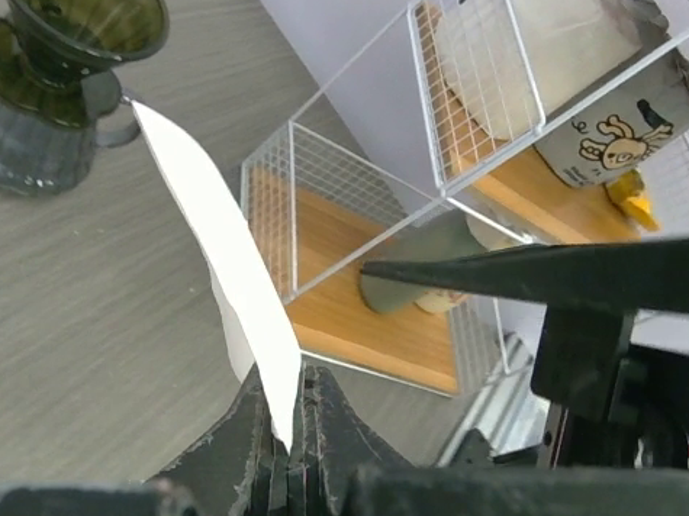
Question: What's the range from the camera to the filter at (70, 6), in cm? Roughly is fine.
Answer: 42 cm

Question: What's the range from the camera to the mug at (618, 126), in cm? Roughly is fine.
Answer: 50 cm

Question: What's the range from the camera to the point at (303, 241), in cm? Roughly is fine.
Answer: 66 cm

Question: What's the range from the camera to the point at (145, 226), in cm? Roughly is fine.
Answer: 54 cm

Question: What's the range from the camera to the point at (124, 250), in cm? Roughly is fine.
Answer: 52 cm

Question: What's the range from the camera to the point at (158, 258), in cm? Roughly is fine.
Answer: 54 cm

